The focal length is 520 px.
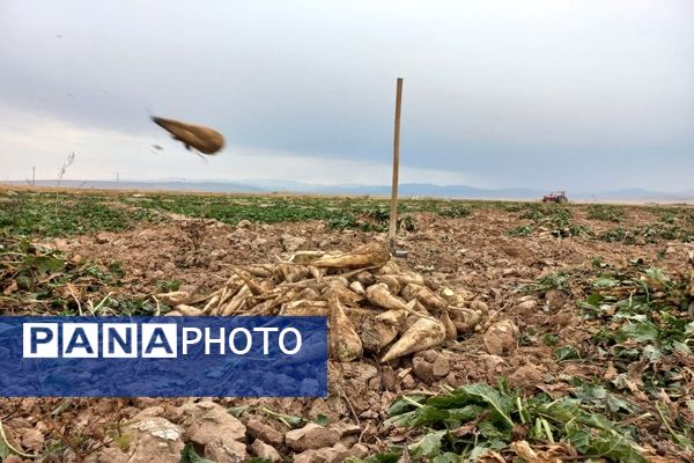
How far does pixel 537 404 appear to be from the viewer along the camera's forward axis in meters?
2.61

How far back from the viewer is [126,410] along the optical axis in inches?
112

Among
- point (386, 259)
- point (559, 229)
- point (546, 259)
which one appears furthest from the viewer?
point (559, 229)

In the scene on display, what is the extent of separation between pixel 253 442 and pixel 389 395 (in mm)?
975

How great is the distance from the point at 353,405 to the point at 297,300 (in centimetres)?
119

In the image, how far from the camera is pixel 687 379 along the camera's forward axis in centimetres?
310

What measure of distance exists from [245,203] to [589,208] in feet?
61.6

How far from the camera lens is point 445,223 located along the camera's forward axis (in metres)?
12.1

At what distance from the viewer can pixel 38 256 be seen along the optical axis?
480cm

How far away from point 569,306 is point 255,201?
30.2 metres

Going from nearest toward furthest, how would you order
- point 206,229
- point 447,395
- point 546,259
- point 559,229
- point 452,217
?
1. point 447,395
2. point 546,259
3. point 206,229
4. point 559,229
5. point 452,217

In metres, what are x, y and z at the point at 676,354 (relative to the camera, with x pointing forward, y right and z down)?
(3.36, 2.12, 0.79)

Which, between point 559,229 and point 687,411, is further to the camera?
point 559,229

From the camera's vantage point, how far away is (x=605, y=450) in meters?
2.09

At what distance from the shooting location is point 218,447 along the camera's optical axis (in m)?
2.38

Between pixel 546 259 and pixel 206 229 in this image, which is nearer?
pixel 546 259

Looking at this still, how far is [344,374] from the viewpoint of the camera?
133 inches

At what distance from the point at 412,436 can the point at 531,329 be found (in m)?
2.24

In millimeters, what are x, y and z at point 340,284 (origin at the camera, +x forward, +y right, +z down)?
(4285, -52, 433)

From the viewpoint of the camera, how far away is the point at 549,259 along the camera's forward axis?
7.38m

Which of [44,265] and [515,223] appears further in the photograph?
[515,223]

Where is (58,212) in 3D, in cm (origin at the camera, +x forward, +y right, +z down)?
(1619, -896, -59)

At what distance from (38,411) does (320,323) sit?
1.82 metres
